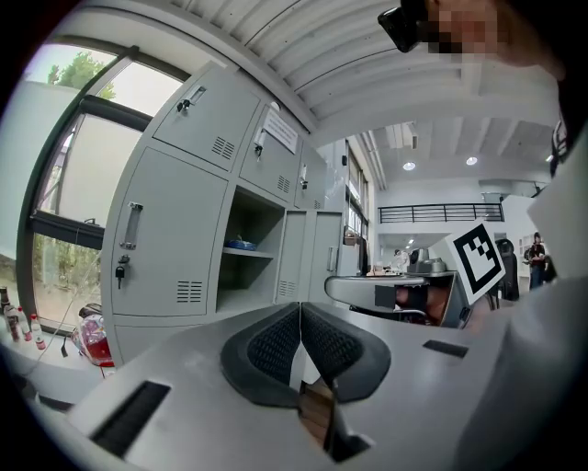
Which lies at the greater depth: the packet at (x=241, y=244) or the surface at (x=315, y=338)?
packet at (x=241, y=244)
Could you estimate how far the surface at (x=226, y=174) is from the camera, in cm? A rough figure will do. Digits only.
39
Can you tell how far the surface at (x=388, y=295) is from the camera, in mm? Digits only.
109
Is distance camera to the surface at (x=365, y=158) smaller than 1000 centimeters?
yes
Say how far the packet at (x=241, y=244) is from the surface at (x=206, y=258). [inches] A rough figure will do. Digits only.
6
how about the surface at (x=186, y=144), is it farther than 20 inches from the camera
no
